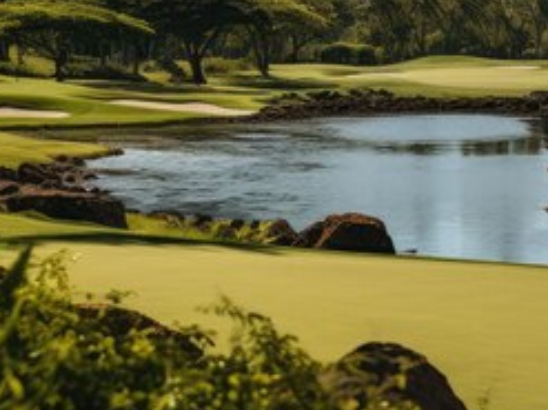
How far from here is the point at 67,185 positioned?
3991 cm

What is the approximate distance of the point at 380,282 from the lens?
14660 mm

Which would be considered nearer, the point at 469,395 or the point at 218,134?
the point at 469,395

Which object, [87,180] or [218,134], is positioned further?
[218,134]

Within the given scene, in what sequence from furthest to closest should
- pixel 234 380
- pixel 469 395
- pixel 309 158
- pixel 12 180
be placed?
1. pixel 309 158
2. pixel 12 180
3. pixel 469 395
4. pixel 234 380

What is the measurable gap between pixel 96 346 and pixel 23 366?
0.74 meters

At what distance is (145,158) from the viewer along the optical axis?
51.2 metres

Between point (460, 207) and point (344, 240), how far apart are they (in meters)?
14.9

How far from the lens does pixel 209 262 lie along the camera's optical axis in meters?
16.0

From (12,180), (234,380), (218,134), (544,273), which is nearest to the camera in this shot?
(234,380)

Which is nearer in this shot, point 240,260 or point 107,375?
point 107,375

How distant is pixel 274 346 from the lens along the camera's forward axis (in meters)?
5.57

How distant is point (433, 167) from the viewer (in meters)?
49.8

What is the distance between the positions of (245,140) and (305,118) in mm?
17260

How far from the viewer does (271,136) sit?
63.0 metres

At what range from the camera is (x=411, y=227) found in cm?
3474

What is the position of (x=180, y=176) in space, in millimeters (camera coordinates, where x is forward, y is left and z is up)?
(45124, 3085, 969)

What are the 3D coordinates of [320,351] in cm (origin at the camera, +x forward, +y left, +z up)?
(1100, -38, -119)

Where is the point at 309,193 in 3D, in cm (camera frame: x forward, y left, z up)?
(4097, -108, 34)

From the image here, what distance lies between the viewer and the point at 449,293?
14.1m

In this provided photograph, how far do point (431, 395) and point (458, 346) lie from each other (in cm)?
394

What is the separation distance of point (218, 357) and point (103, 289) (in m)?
8.33

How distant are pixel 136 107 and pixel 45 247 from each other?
193ft
